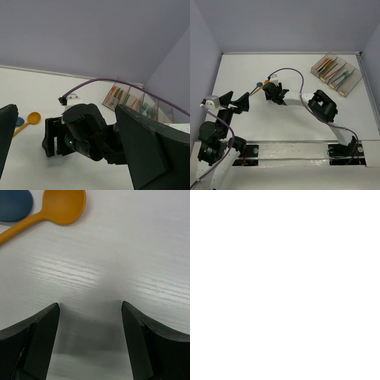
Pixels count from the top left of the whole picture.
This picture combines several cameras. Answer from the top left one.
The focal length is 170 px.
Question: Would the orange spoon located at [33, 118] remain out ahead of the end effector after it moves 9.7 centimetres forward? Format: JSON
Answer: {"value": true}

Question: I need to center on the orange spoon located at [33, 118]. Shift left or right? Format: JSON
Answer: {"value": "left"}

